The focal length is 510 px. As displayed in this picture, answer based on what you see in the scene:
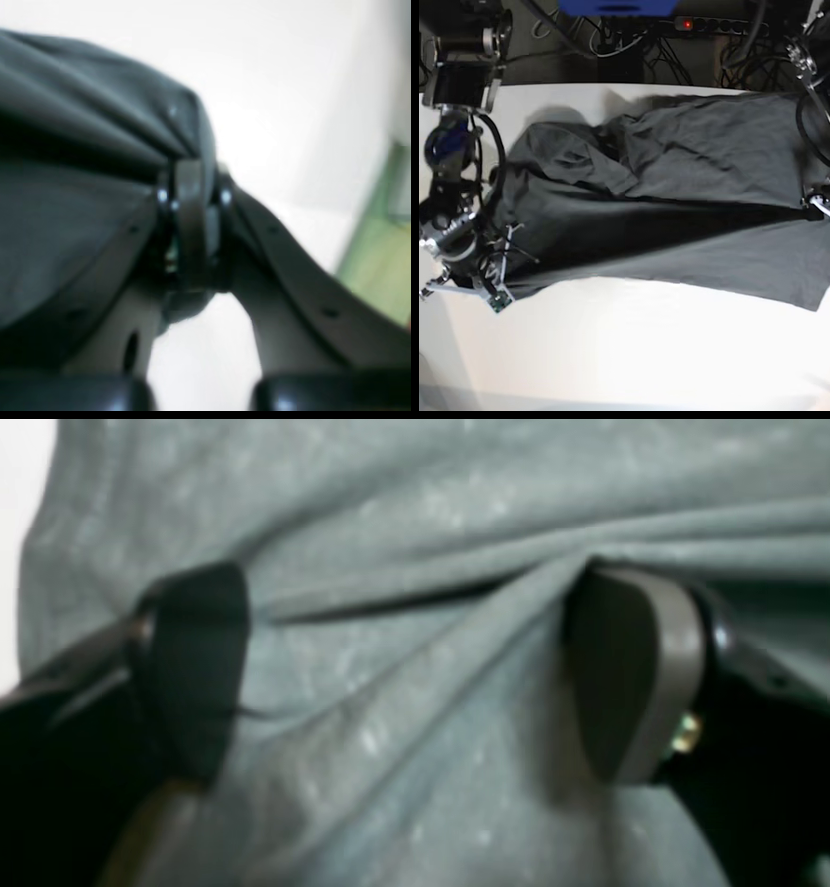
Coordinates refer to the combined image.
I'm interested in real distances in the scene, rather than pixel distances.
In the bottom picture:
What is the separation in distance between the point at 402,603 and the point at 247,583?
0.098ft

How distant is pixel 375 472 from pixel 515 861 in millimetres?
78

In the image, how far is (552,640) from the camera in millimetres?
99

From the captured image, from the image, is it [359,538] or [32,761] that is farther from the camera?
[359,538]

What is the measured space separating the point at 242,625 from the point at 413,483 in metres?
0.043

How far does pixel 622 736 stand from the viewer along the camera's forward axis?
77mm

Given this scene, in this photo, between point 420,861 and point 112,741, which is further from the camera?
point 420,861

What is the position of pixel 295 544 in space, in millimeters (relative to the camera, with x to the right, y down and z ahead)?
(-23, -21, 99)

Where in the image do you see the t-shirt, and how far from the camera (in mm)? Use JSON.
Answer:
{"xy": [460, 456], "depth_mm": 99}

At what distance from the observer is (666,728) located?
0.238ft

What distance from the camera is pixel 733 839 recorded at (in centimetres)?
7.2

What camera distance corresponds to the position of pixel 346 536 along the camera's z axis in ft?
0.323

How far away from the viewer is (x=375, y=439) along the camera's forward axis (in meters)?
0.098

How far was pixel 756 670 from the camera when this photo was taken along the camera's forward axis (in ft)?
0.217

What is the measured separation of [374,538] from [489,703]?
1.53 inches

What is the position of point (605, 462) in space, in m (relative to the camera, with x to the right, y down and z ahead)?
(0.037, -0.037, 0.098)

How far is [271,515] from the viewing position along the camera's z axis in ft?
0.315
